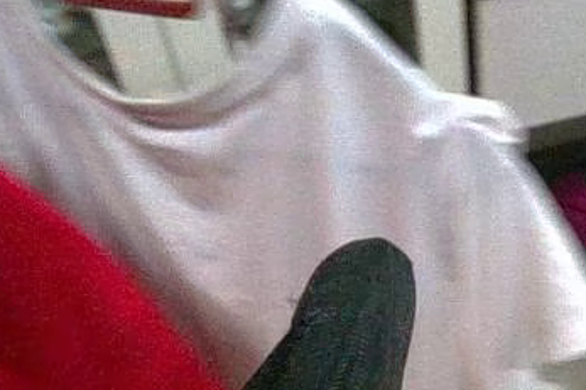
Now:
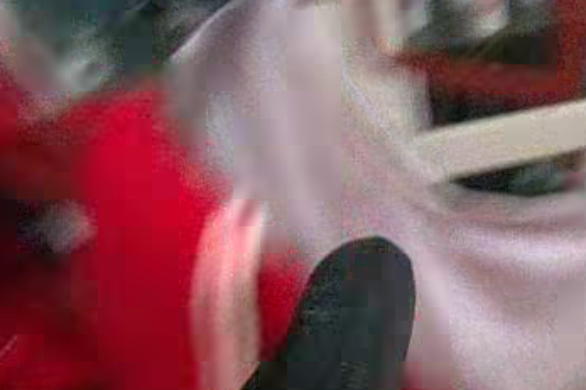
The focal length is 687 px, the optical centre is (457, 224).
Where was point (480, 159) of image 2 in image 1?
hidden
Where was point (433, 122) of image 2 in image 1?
hidden
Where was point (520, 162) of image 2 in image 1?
hidden
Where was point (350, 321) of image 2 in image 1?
on the gripper
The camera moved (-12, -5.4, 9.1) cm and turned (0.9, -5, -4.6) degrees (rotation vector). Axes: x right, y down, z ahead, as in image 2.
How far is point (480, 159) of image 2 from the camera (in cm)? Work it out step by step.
Same point in image 1: hidden, so can't triangulate
Depth by eye ~ 91.5 cm
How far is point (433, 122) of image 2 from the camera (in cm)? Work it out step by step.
Same point in image 1: hidden, so can't triangulate
Depth by eye ~ 87.8 cm
